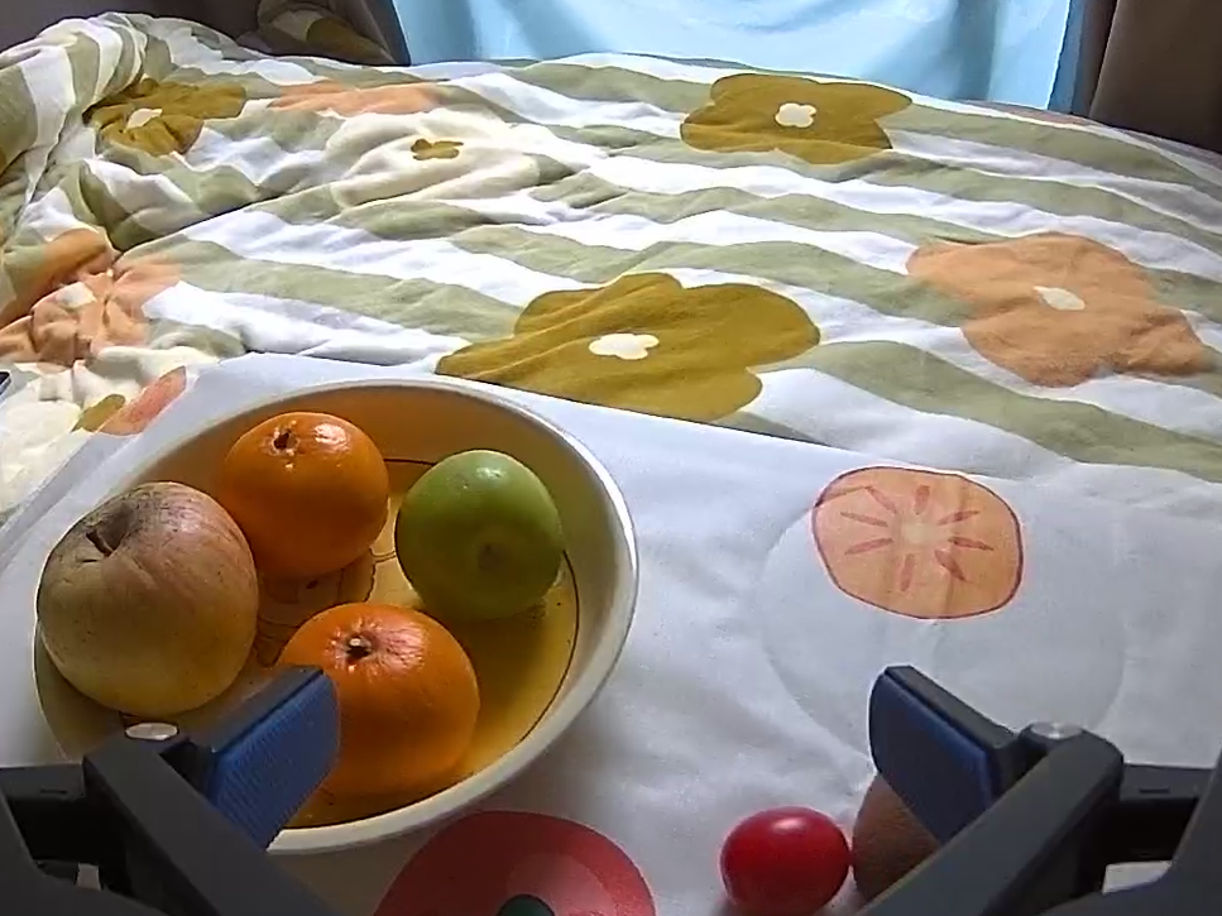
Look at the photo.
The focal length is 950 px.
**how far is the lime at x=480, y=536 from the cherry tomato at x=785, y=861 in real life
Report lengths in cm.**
~12.8 cm

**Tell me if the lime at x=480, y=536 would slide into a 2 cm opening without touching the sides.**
No

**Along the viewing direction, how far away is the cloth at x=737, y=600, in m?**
~0.316 m

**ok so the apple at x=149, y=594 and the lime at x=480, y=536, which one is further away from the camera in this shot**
The lime

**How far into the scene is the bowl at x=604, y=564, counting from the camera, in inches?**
~11.5 in

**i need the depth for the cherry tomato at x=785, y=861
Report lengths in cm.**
~21.9 cm

